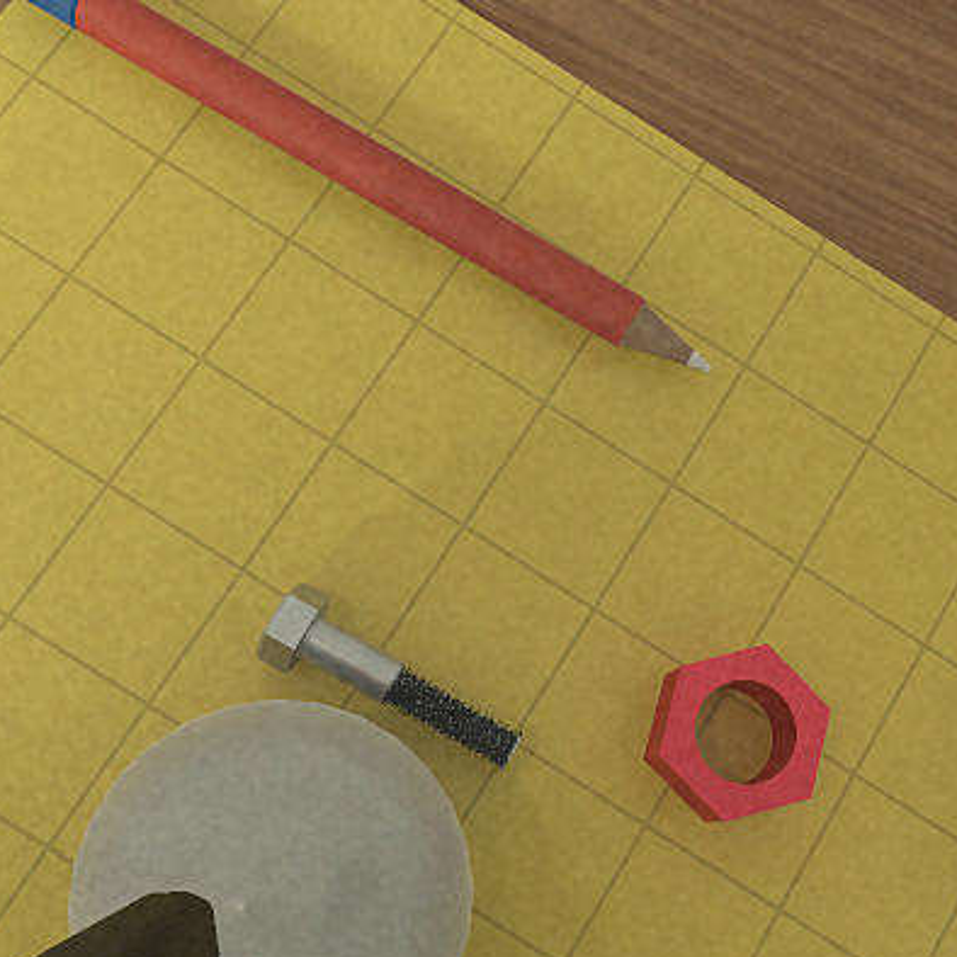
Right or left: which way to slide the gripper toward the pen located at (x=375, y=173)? Left
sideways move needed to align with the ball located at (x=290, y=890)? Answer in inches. Left: 1.8 in
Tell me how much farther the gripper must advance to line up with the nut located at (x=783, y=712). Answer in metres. 0.091 m
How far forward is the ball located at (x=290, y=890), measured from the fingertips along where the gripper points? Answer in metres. 0.031 m
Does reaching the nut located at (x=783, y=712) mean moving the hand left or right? Right
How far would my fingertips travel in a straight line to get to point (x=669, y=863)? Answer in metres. 0.095 m
